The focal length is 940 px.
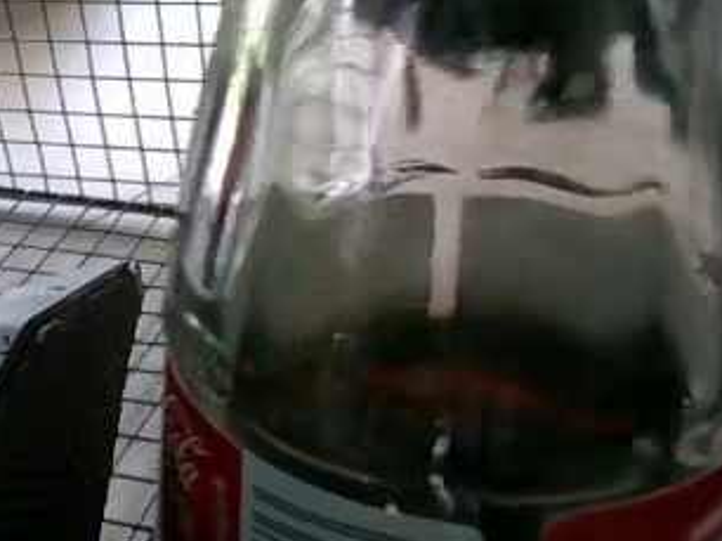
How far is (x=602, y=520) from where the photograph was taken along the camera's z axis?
6.3 cm

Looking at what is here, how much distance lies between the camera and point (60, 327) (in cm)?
7.8

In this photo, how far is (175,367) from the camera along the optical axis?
74 mm

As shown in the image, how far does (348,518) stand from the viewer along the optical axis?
6.2cm

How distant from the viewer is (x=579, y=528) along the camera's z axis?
0.204ft
